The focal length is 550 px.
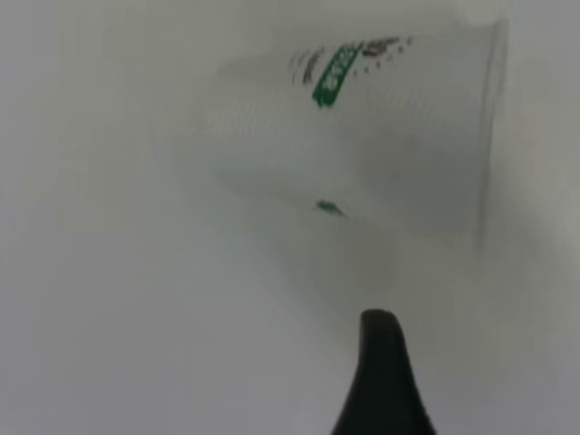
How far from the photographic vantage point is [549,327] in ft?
0.963

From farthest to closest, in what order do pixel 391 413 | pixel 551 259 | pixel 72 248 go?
pixel 72 248
pixel 551 259
pixel 391 413

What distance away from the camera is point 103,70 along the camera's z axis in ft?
1.083

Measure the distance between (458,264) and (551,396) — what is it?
0.086 m

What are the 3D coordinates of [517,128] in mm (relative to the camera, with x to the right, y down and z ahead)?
(113, -49, 287)

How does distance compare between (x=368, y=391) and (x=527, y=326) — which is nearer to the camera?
(x=368, y=391)

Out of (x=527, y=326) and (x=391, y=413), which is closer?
(x=391, y=413)

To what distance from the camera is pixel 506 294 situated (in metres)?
0.300

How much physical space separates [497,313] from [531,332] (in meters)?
0.019

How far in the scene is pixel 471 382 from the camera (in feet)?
1.024

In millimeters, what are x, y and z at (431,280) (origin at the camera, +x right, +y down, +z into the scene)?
(76, 32, 311)

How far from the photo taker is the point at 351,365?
32.6 centimetres

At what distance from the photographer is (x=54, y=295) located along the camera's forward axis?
366 mm

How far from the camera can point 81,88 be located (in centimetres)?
33.5

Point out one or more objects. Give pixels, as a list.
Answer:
- cup (362, 136)

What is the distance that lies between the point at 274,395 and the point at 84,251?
0.150 metres

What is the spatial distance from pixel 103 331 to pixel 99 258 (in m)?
0.048

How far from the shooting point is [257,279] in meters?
0.335
